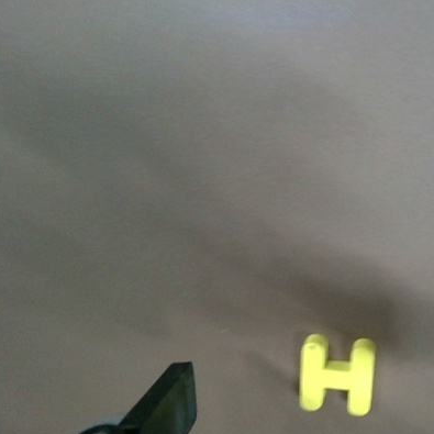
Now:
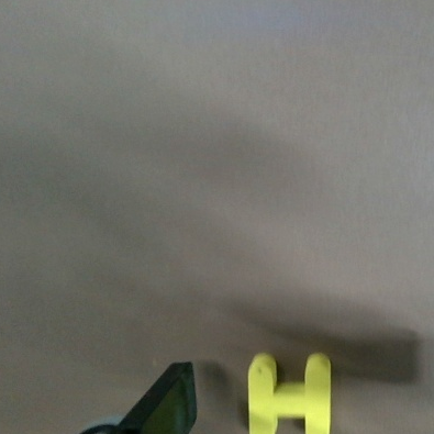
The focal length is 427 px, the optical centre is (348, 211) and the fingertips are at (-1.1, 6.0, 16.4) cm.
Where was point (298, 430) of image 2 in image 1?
[344, 400]
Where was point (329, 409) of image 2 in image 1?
[370, 385]
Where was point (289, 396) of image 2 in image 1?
[336, 371]
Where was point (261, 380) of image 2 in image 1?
[313, 355]
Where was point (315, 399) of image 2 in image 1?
[359, 376]
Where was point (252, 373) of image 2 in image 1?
[305, 348]
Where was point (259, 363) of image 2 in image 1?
[313, 340]
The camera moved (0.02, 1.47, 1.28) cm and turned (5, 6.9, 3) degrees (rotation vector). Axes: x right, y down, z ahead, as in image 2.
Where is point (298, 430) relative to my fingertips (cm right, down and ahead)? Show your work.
Match in image 1: (344, 400)
Lens distortion: small
Corrected for the turn = (344, 400) rotated by (-5, -6.9, -3) degrees = (302, 449)
Disparity in y = 449 − 430 = 19 px
Pixels from centre = 449 − 211 = 238 px
Depth = (focal length × move down − pixels from centre × move ahead) ÷ disparity = (427 × 1.47 − 238 × 1.28) ÷ 19 = (627.69 − 304.64) ÷ 19 = 323.05 ÷ 19 = 17.0 cm
Right of the camera = (x − centre x) × depth ÷ focal length = (298 − 348) × 17.0 ÷ 427 = -2.0 cm
Down from the camera = (y − centre y) × depth ÷ focal length = (430 − 211) × 17.0 ÷ 427 = 8.7 cm
From the fingertips = (right, down, depth) − fingertips = (-2.0, 8.7, 17.0) − (-1.1, 6.0, 16.4) = (-0.9, 2.7, 0.6) cm
Would the fingertips close on that exact spot? no
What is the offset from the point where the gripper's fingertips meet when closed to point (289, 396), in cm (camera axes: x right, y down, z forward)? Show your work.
Match in image 1: (336, 371)
Lens distortion: small
Corrected for the turn = (336, 371) rotated by (-5, -6.9, -3) degrees = (293, 419)
Disparity in y = 419 − 396 = 23 px
Pixels from centre = 419 − 211 = 208 px
Depth = (focal length × move down − pixels from centre × move ahead) ÷ disparity = (427 × 1.47 − 208 × 1.28) ÷ 23 = (627.69 − 266.24) ÷ 23 = 361.45 ÷ 23 = 15.7 cm
Right of the camera = (x − centre x) × depth ÷ focal length = (289 − 348) × 15.7 ÷ 427 = -2.2 cm
Down from the camera = (y − centre y) × depth ÷ focal length = (396 − 211) × 15.7 ÷ 427 = 6.8 cm
From the fingertips = (right, down, depth) − fingertips = (-2.2, 6.8, 15.7) − (-1.1, 6.0, 16.4) = (-1.1, 0.8, -0.7) cm
Would the fingertips close on that exact spot? yes
